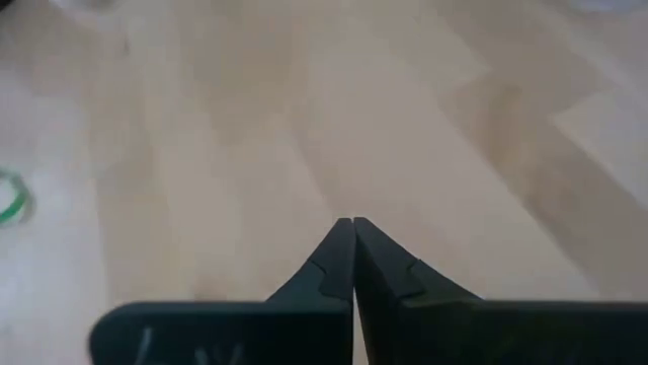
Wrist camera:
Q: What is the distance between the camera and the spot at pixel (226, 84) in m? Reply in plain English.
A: Approximately 0.260 meters.
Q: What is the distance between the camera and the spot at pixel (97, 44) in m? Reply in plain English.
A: Approximately 0.317 meters.
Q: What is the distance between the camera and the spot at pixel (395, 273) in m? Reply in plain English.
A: Approximately 0.069 meters.
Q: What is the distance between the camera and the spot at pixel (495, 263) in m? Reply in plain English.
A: Approximately 0.167 meters.
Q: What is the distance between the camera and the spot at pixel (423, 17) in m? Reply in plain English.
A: Approximately 0.255 meters.
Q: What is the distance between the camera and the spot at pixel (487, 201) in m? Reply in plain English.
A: Approximately 0.182 meters.
